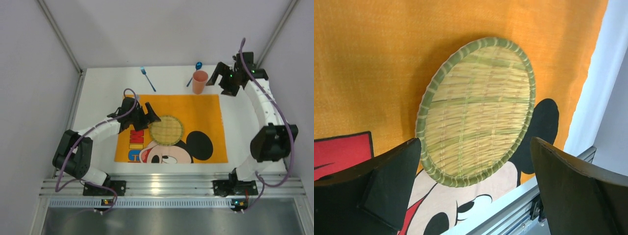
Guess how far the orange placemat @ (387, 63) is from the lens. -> The depth is 15.1 cm.
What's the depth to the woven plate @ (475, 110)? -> 22.5 cm, roughly.
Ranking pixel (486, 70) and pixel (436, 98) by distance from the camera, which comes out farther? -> Pixel (486, 70) is further.
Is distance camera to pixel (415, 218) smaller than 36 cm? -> yep
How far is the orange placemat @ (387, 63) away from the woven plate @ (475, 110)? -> I'd say 10.9 cm.
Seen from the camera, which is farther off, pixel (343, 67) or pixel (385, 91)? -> Pixel (385, 91) is the more distant one.
